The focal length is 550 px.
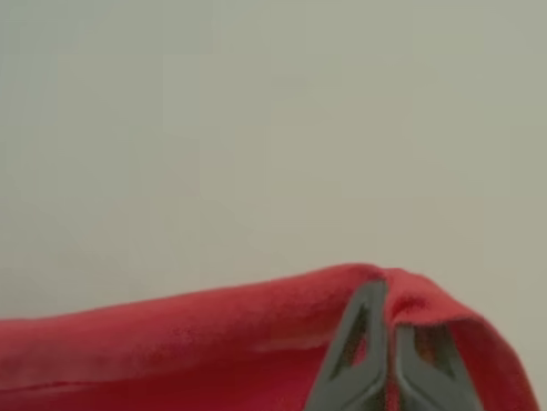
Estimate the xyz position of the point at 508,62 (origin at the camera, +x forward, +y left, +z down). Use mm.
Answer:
(278, -123, -77)

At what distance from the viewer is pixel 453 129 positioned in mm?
287

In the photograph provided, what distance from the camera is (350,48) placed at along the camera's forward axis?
0.314 meters

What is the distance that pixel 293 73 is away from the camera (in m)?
0.330

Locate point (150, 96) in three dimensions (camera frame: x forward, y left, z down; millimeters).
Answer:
(363, 70, -64)

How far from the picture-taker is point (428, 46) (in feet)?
0.964

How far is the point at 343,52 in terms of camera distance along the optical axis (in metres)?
0.316

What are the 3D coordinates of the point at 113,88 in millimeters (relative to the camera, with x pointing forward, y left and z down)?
(372, 92, -69)

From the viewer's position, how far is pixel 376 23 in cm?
30.6

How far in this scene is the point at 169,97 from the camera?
1.176ft

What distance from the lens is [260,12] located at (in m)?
0.335

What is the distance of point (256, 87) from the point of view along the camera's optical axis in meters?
0.341
